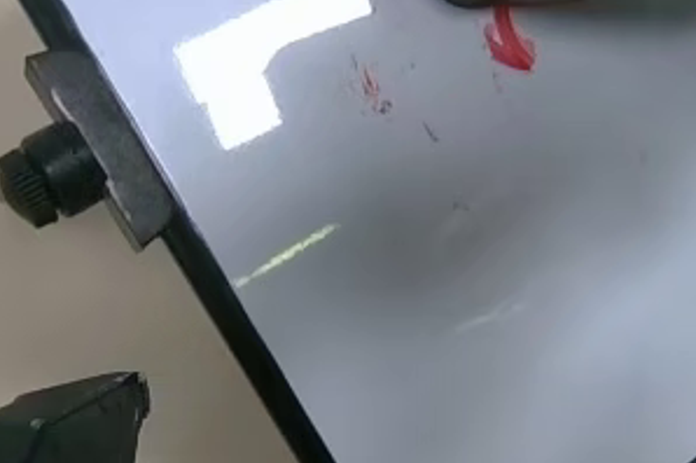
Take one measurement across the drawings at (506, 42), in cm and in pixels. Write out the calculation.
Actual size ≈ 1.1 cm
Endpoints: (491, 18), (525, 71)
Size in pixels = √((525 − 491)² + (71 − 18)²) = 63 px
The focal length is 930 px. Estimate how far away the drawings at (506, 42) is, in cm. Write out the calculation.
Depth = focal length × actual size / size in pixels = 930 × 1.1 / 63 = 16.2 cm
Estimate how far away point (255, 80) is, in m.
0.142
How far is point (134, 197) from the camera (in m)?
0.132
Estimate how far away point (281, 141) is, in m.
0.143
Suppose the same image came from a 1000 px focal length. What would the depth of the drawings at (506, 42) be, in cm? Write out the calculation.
Depth = focal length × actual size / size in pixels = 1000 × 1.1 / 63 = 17.5 cm
